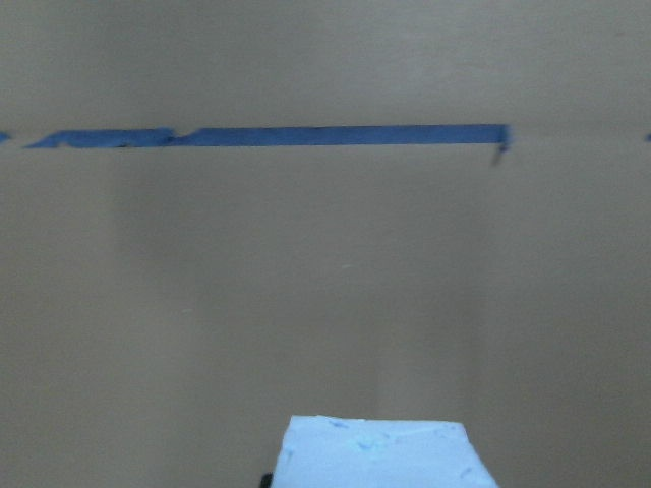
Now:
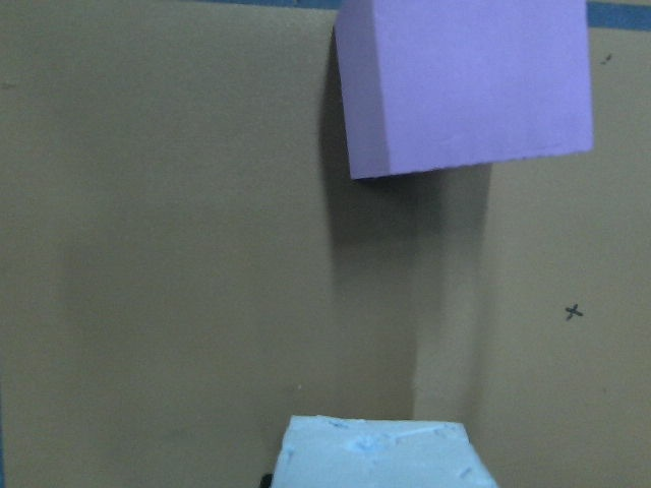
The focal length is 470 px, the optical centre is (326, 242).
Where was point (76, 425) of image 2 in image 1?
out of view
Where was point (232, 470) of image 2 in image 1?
out of view
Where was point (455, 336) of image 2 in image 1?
out of view
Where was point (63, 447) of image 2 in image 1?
out of view
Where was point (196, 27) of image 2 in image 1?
out of view
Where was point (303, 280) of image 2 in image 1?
out of view
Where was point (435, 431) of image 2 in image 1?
moved
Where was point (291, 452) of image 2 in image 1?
moved
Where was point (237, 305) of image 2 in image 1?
out of view
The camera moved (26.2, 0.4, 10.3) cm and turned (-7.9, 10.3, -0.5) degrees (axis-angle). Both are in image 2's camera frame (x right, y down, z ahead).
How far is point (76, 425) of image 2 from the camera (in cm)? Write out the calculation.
Match in image 1: out of view, so can't triangulate
Depth ~ 18.3 cm
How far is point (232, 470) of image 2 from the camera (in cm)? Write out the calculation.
Match in image 1: out of view, so can't triangulate
Depth ~ 19.3 cm
